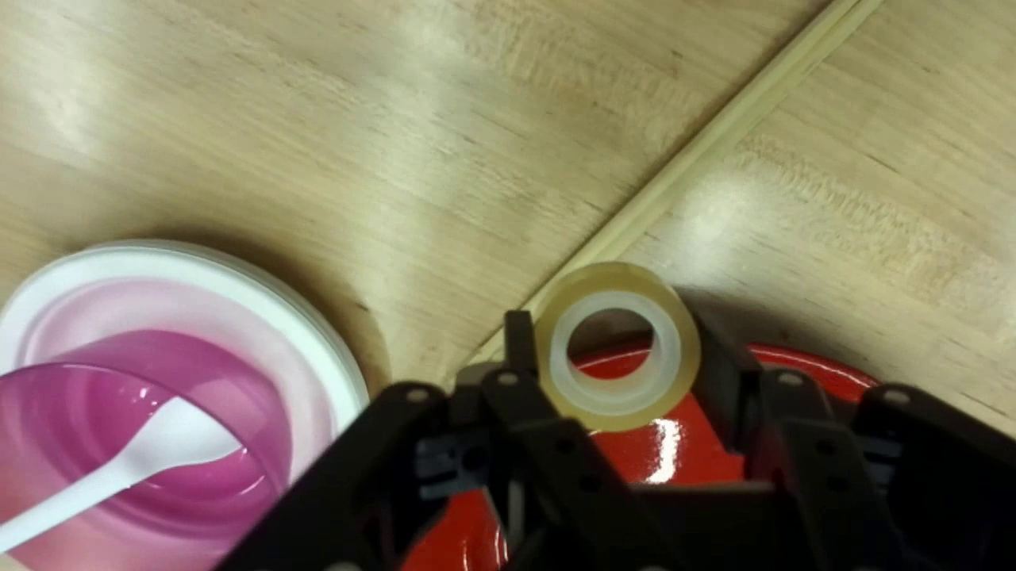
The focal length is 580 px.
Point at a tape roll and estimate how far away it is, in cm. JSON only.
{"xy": [622, 403], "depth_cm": 16.7}
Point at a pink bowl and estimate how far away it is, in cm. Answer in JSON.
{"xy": [79, 399], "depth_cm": 24.5}
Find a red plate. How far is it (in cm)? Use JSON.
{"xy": [668, 453], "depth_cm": 25.9}
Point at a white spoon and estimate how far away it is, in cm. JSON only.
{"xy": [181, 438], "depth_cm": 23.7}
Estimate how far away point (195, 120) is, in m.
0.21
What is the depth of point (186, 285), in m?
0.22
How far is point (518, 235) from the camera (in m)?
0.23
